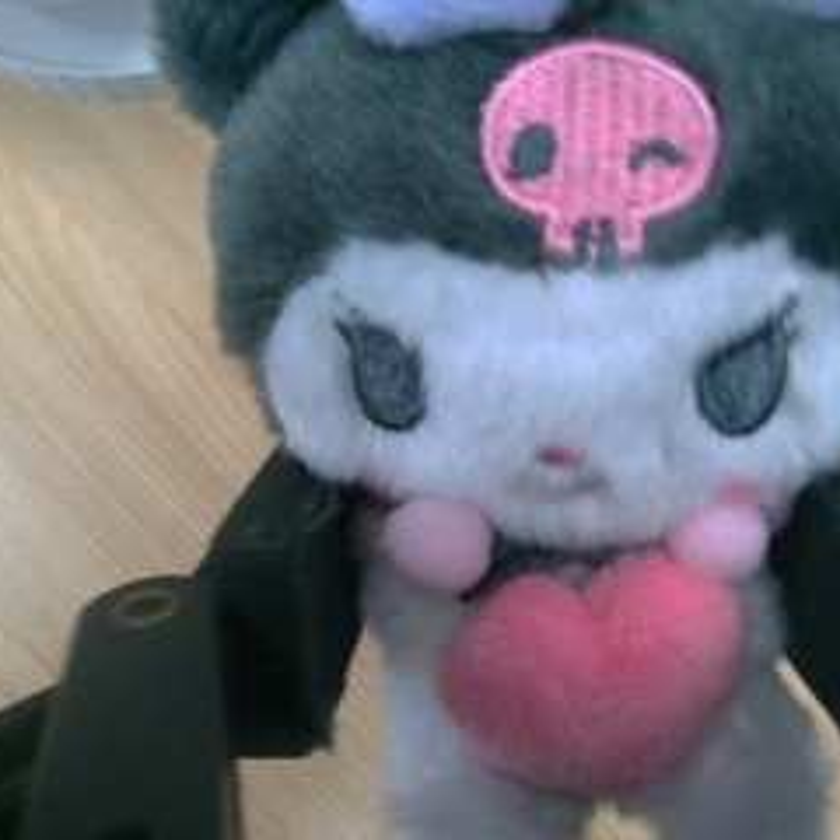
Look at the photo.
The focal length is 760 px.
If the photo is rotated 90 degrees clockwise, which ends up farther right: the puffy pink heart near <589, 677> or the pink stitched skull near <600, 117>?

The pink stitched skull.

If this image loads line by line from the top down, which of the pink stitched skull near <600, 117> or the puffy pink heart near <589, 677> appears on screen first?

The pink stitched skull.

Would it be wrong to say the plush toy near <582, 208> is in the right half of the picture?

No.

